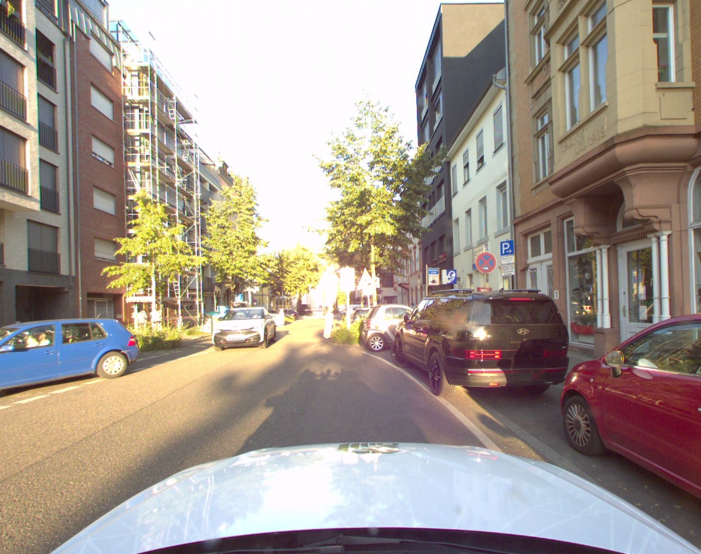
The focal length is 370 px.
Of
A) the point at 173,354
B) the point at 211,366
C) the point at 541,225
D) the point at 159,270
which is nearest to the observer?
the point at 211,366

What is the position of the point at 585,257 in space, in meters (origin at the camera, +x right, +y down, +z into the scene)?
(6.90, -0.56, 10.71)

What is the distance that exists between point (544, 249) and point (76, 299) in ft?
70.4

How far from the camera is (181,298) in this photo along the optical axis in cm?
2633

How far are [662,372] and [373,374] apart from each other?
5.54 metres

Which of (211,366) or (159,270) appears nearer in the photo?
(211,366)

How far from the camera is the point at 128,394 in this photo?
6.68 metres

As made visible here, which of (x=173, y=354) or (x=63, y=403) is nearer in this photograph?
(x=63, y=403)

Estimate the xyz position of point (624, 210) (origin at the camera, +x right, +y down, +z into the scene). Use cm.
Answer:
(550, -130, 732)

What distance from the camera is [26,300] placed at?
18.5 m

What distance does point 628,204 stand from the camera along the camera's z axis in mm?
7271

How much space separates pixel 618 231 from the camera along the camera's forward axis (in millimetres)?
8618

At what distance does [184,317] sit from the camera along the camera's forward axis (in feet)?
87.1

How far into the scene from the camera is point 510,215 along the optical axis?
1462 centimetres

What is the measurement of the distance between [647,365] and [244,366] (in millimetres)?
8326

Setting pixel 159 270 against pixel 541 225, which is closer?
pixel 541 225

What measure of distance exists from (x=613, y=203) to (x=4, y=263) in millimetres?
21085

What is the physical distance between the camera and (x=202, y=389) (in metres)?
6.83

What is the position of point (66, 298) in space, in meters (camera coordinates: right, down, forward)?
(-13.88, 1.07, 18.70)

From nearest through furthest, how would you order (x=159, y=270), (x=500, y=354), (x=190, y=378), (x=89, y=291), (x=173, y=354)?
(x=500, y=354), (x=190, y=378), (x=173, y=354), (x=159, y=270), (x=89, y=291)

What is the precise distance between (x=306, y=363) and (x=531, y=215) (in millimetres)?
9157

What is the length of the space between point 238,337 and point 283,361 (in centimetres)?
382

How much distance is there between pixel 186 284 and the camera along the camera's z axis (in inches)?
1209
